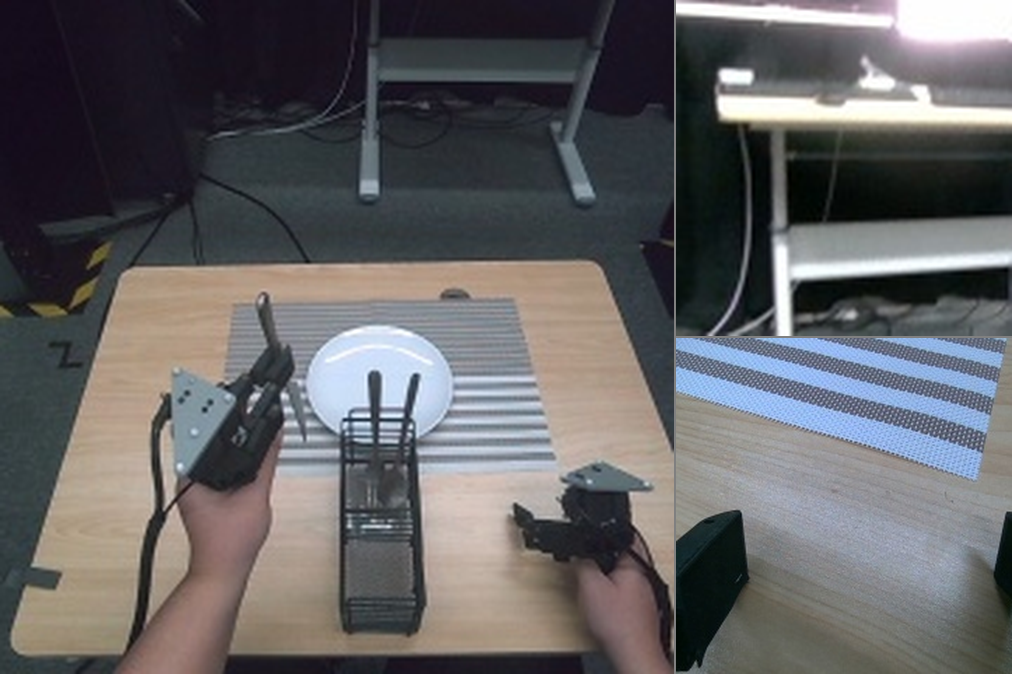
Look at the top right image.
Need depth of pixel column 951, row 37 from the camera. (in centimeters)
185.5 centimeters
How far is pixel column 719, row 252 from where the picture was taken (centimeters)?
207.2 centimeters
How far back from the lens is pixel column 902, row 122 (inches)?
57.7 inches
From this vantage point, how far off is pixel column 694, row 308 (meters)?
2.101 meters
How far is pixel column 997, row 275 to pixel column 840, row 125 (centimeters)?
107.6 centimeters
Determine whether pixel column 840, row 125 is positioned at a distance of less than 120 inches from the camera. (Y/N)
Y
